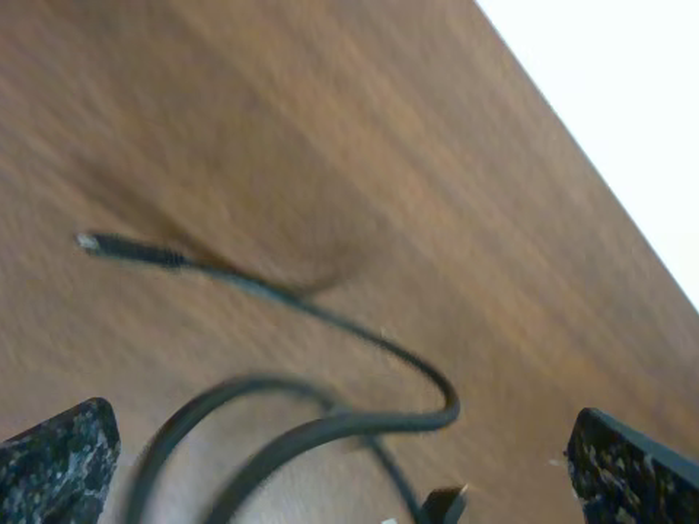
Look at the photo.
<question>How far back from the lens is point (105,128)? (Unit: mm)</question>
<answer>Depth: 211 mm.</answer>
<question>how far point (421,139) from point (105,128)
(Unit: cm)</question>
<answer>About 17 cm, straight-line.</answer>
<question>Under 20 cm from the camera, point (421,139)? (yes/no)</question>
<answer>no</answer>
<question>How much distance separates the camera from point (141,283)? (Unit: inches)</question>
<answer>Depth: 9 in.</answer>
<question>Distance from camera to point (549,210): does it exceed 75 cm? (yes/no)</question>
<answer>no</answer>
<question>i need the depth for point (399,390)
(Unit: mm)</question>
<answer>That's 284 mm.</answer>
